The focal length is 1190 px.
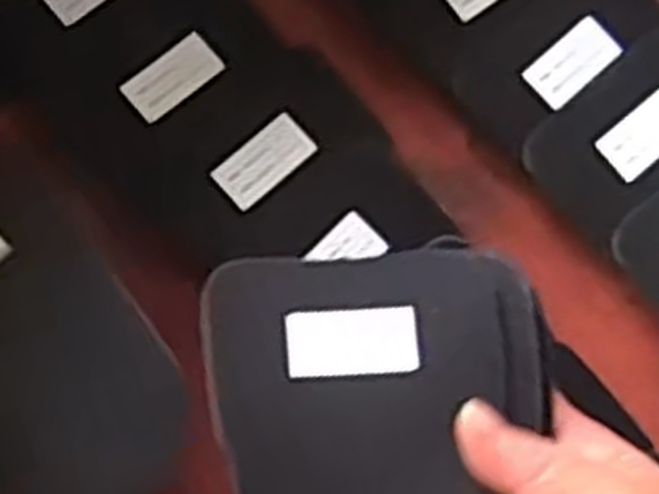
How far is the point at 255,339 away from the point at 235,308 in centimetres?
1.2

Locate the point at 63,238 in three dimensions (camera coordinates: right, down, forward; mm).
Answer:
(-93, -3, 411)

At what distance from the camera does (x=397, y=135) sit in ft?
1.620

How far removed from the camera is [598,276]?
0.486m

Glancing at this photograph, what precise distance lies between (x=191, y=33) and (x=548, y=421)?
219mm

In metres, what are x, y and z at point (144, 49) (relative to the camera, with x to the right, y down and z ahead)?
(-0.077, -0.083, 0.491)

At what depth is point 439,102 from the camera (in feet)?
1.632

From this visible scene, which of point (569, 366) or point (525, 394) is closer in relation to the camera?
point (525, 394)

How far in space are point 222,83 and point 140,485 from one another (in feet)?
0.561

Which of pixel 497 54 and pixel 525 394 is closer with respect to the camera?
pixel 525 394

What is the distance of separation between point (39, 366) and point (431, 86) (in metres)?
0.200

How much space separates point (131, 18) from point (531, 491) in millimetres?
258

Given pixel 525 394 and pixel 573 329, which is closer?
pixel 525 394

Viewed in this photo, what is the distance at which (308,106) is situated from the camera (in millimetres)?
483

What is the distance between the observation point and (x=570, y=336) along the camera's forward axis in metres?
0.490

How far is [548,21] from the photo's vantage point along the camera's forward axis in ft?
1.649

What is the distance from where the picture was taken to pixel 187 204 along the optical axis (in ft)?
1.561

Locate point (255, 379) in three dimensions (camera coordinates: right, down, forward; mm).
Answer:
(-24, 43, 383)

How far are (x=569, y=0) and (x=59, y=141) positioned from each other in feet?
0.724

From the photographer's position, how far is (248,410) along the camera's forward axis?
0.381 meters

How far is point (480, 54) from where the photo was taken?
49.8 centimetres
